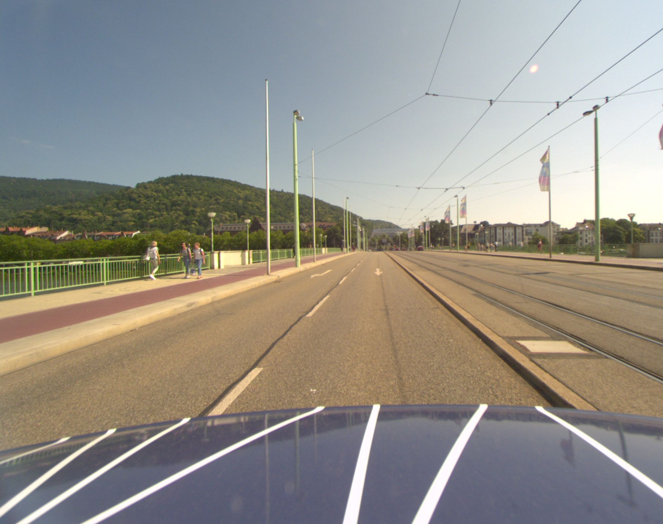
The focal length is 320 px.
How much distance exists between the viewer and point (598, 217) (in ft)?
63.1

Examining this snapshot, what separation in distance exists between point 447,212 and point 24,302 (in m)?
63.2

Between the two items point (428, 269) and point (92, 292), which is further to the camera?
point (428, 269)

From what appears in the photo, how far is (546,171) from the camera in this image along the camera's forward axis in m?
24.8

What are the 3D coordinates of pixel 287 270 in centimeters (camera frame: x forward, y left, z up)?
(2090, 262, -49)

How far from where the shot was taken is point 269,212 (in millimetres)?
16600

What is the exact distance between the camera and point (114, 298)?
36.4ft

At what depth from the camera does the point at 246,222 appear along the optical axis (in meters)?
25.7

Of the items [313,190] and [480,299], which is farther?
[313,190]

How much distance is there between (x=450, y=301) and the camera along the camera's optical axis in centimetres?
820

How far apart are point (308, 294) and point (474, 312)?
618cm

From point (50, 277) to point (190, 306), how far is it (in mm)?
5246

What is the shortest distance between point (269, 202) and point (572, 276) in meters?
15.0

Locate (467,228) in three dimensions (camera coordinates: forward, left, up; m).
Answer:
(51.19, -23.51, 5.65)

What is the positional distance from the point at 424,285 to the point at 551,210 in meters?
21.7

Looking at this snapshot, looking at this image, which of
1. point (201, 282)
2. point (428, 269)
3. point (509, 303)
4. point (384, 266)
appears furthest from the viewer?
point (384, 266)

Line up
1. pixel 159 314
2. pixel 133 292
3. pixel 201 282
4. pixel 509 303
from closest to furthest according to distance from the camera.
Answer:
1. pixel 509 303
2. pixel 159 314
3. pixel 133 292
4. pixel 201 282

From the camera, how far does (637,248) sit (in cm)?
2085

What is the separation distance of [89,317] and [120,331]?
2.03 meters

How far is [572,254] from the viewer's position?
29.1 m

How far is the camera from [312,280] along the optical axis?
16.2 m

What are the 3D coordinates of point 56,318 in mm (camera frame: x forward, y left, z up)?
(8215, 6075, -1236)
